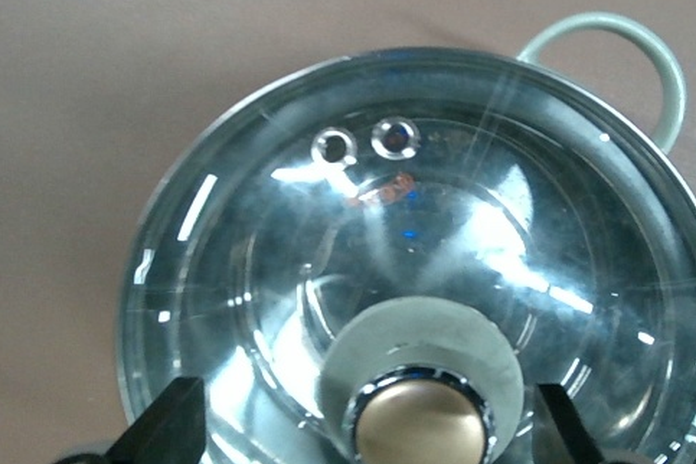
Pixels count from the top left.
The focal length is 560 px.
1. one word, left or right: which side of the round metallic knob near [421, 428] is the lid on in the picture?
Right
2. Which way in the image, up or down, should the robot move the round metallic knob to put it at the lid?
Up
